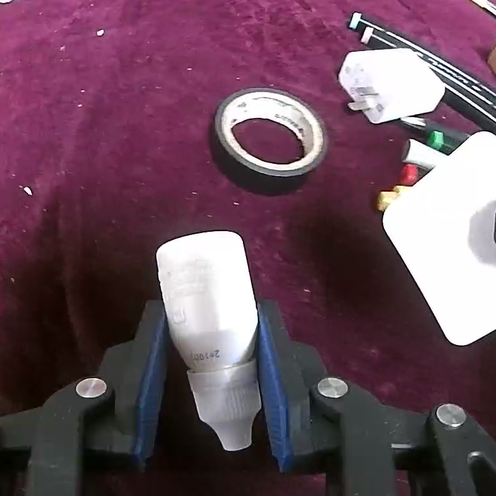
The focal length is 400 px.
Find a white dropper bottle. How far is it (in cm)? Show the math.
Pixel: (208, 301)
Edges: (176, 351), (257, 333)
Apparent size = sqrt((257 - 176)**2 + (351 - 333)**2) = 83 px
Physical size ~ 2.3 cm
Distance = focal length * physical size / apparent size = 400 * 2.3 / 83 = 11.1 cm
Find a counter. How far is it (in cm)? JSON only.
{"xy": [114, 94], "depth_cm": 21.9}
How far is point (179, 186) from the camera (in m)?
0.194
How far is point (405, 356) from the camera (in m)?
0.164
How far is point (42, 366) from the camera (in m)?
0.143
